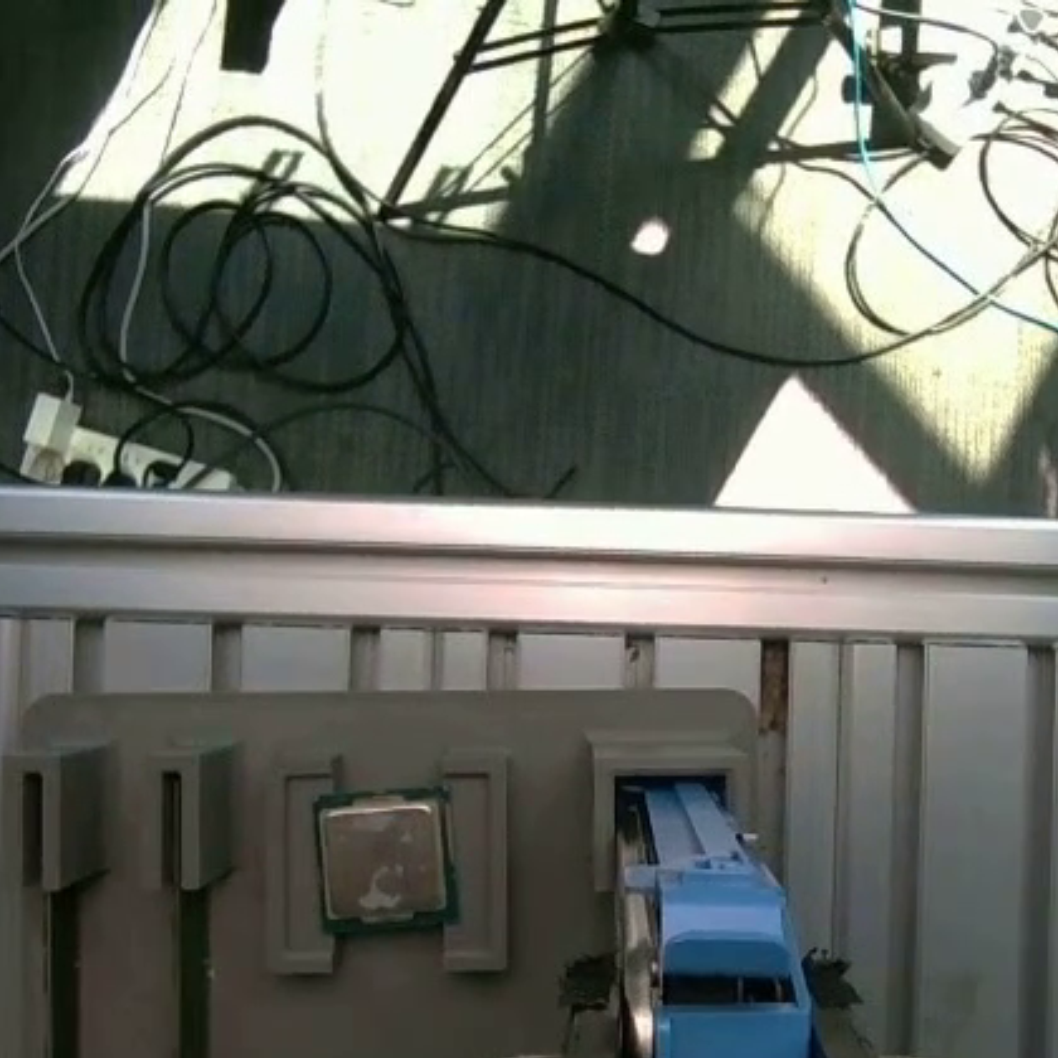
Operator: A curtain drawn sideways across the camera's view hides the grey holder block seen at [210, 812] sooner than the disk. Was it drawn from the right or left?
Robot: Left.
Operator: In a frame centered on the disk with image x pointing right, is the x coordinate of the grey holder block seen at [210, 812] negative or positive?
Robot: Negative.
Operator: If the camera moved only as far as the processor chip seen at [386, 865] is away, would it still fall short of the disk?
Robot: No.
